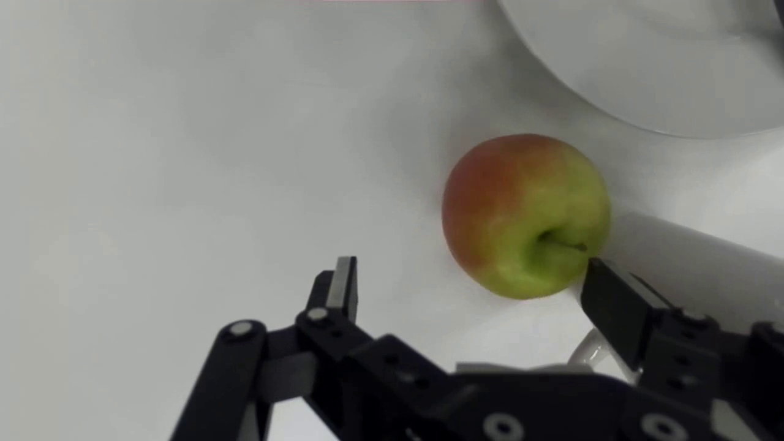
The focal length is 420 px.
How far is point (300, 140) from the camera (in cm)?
19.6
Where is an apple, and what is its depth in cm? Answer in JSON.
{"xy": [520, 214], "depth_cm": 15.0}
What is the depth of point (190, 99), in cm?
18.5
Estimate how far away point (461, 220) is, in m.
0.162
